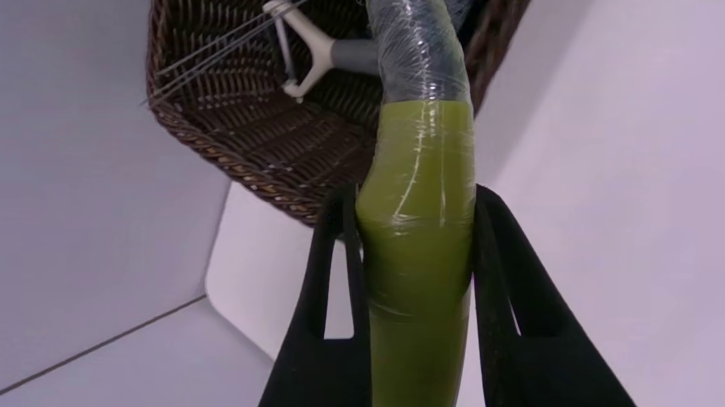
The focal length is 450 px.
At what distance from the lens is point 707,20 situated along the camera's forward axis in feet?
0.738

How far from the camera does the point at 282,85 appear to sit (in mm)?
343

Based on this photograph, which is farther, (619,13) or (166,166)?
(166,166)

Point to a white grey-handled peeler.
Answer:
[303,50]

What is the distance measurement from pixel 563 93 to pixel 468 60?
0.112 metres

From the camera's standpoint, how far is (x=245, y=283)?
0.456m

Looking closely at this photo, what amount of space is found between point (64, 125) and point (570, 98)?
0.319 m

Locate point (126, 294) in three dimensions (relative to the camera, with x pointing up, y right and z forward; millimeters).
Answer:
(-81, -208, 405)

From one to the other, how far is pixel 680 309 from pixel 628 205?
69 millimetres

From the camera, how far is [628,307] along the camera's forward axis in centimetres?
27.5

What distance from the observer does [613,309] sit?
280mm

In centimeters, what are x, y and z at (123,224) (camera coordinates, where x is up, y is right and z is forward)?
(-1.7, -19.1, 36.8)

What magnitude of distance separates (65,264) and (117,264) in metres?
0.040

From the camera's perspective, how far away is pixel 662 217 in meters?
0.255

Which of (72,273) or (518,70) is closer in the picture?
(518,70)

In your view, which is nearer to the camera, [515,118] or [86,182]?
[515,118]

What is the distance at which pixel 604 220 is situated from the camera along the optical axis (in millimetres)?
272

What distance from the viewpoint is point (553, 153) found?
0.279 meters
